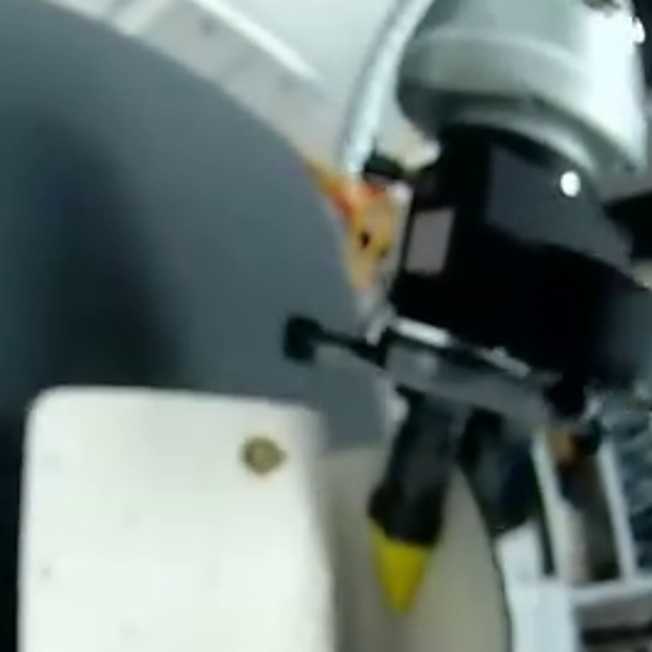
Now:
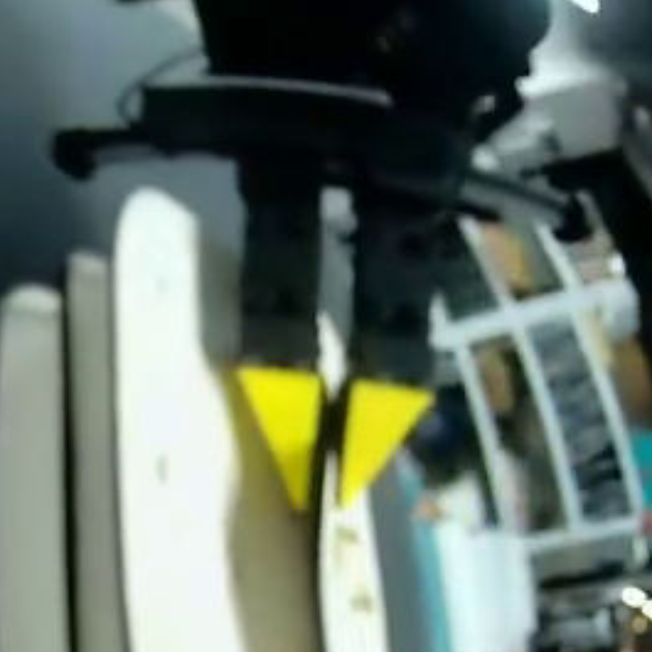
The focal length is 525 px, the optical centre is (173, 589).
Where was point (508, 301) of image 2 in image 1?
hidden
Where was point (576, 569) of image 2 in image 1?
[633, 622]
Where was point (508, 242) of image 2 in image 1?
hidden
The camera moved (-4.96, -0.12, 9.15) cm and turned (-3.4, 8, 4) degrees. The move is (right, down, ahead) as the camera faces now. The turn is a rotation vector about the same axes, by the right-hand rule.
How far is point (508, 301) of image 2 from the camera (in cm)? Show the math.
Match in image 1: hidden, so can't triangulate
Depth by eye ≈ 205.7 cm
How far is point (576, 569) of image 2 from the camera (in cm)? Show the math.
Match in image 1: (633, 622)
Lens distortion: too large to triangulate
Depth by eye ≈ 246.1 cm
